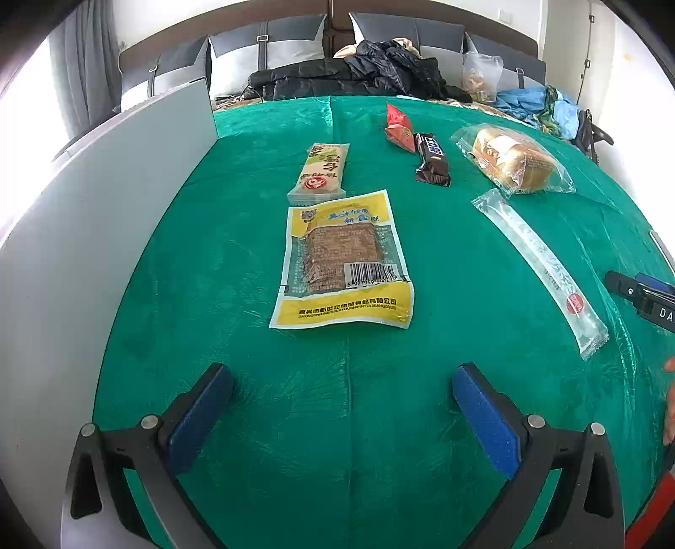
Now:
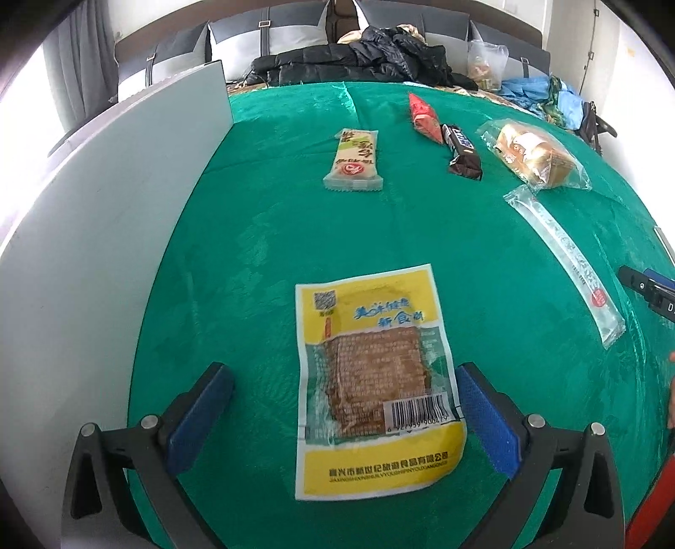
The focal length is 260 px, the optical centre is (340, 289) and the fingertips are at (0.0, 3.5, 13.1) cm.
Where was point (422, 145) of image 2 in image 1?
[392, 154]
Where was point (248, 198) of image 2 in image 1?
[219, 209]
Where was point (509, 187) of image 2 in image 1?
[479, 192]
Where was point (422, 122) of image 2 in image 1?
[393, 132]
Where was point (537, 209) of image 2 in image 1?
[507, 212]
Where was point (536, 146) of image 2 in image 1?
[510, 148]
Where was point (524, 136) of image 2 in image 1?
[497, 139]
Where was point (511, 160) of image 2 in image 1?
[485, 165]
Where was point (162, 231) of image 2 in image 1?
[139, 239]
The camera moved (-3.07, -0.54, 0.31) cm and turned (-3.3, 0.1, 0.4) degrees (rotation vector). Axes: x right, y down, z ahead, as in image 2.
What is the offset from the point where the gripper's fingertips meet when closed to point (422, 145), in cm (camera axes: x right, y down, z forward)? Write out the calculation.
Match in image 1: (392, 154)
Lens distortion: too large to triangulate
Depth by eye ≈ 22.6 cm
Right of the camera ≈ 8.3 cm
Down from the camera ≈ -14.7 cm
Offset = (right, down, depth) − fingertips = (8.3, -14.7, 22.6) − (0.0, 3.5, 13.1) = (8.3, -18.2, 9.5) cm
Between the fingers? no
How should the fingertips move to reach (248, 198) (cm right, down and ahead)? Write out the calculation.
Match in image 1: (219, 209)
Lens distortion: too large to triangulate
Depth by eye ≈ 17.7 cm
Right of the camera ≈ -6.9 cm
Down from the camera ≈ -6.8 cm
Offset = (right, down, depth) − fingertips = (-6.9, -6.8, 17.7) − (0.0, 3.5, 13.1) = (-6.9, -10.3, 4.6) cm
Between the fingers? no
